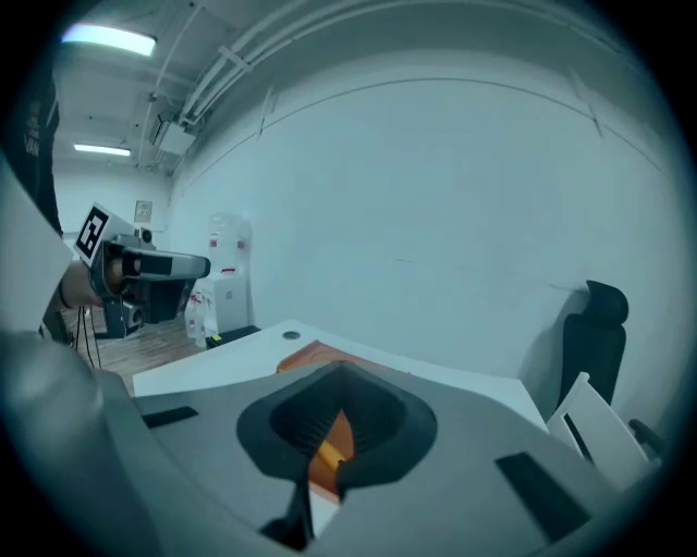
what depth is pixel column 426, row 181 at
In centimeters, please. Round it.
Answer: 63 centimeters.
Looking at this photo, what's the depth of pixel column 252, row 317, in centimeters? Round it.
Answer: 126 centimeters.
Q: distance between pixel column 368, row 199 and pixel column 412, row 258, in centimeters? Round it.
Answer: 36 centimeters.
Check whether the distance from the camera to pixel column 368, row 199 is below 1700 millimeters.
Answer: Yes.
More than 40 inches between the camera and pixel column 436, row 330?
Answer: No.
